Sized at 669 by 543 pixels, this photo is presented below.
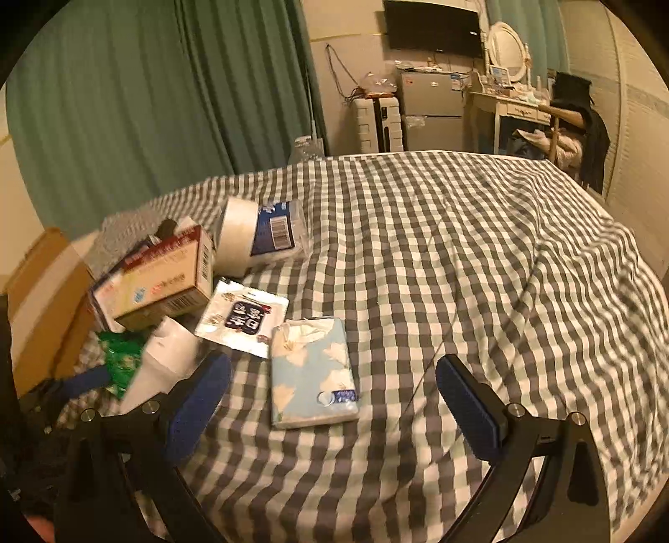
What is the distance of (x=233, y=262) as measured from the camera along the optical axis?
21.5cm

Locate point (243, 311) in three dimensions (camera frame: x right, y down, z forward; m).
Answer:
(-0.072, 0.025, 0.192)

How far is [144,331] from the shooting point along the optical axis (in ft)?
0.621

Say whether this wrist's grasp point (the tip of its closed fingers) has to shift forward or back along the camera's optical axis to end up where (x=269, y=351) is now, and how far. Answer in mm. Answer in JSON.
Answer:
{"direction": "forward", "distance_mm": 49}

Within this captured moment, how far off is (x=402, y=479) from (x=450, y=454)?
0.100 feet

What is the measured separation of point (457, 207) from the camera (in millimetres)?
262

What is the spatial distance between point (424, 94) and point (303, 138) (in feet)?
2.521

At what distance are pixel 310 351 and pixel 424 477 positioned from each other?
10.5cm

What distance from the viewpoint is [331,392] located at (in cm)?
13.7

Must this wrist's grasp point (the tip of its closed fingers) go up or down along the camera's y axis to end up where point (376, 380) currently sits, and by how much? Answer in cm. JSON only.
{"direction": "down", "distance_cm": 2.8}

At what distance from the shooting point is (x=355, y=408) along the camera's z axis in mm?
132

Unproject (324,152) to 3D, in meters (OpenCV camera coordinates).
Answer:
(-0.074, -0.966, 1.774)

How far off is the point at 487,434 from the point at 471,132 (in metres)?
1.874

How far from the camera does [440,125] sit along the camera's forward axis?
1253mm

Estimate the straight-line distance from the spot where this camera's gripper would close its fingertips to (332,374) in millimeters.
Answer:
25

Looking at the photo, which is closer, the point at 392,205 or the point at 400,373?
the point at 400,373

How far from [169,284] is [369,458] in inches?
7.23

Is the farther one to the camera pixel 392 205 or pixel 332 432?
pixel 392 205

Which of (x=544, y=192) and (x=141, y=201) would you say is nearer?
(x=544, y=192)

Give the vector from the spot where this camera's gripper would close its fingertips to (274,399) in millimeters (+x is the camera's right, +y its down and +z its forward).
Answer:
(-37, 36, 11)

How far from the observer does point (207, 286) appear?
18.5 centimetres

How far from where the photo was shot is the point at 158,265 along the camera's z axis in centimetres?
18.3

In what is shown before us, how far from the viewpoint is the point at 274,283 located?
8.97 inches

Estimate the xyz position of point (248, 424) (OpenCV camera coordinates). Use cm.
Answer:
(-5.6, 9.4, 14.1)

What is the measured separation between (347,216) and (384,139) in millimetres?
1335

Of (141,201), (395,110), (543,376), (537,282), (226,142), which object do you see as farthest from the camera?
(226,142)

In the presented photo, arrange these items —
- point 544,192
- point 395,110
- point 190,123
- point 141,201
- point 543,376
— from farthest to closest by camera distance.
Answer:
point 190,123 → point 395,110 → point 141,201 → point 544,192 → point 543,376
